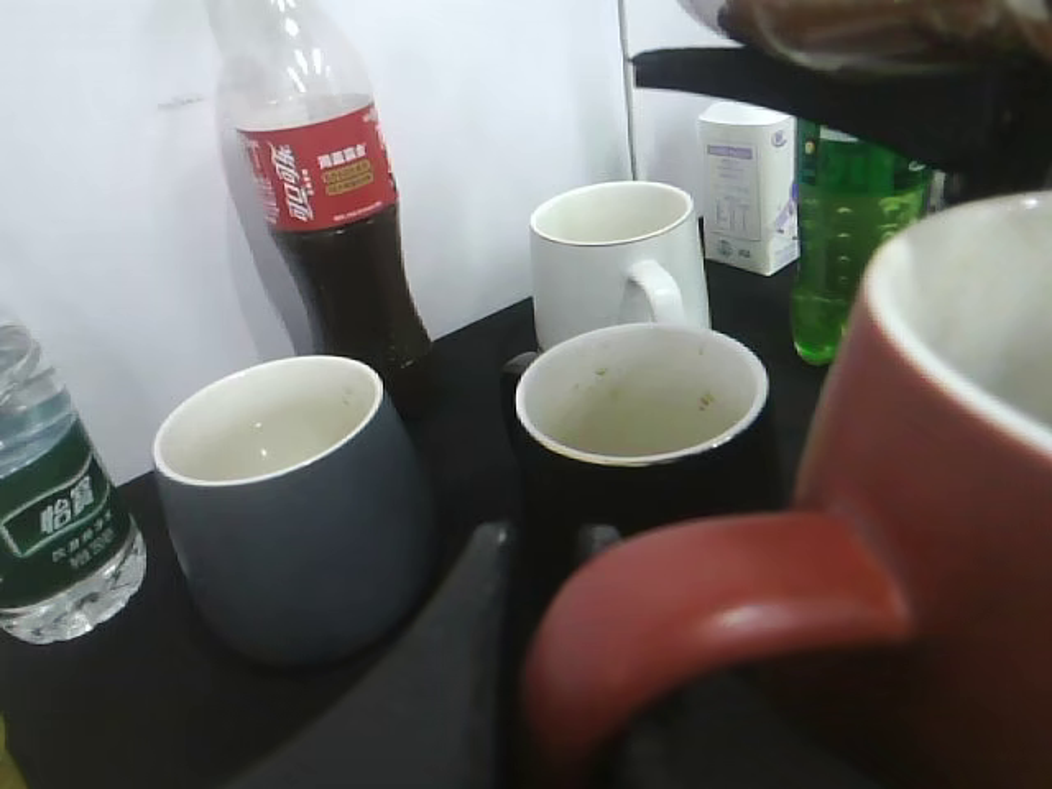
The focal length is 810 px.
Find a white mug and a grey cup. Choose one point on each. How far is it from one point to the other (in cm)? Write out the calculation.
White mug: at (617, 253), depth ≈ 35.7 cm
Grey cup: at (298, 495), depth ≈ 25.0 cm
Gap across the image ≈ 14.2 cm
Depth gap = 35.7 - 25.0 = 10.7 cm
Straight-line distance = √(gap across the image² + depth gap²) = √(14.2² + 10.7²) = 17.8 cm
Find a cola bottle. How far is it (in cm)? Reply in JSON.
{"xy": [337, 216], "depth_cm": 34.7}
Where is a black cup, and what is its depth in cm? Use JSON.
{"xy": [641, 413], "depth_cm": 29.7}
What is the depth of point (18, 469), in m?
0.281
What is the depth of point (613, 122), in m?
0.505
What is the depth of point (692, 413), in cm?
28.7
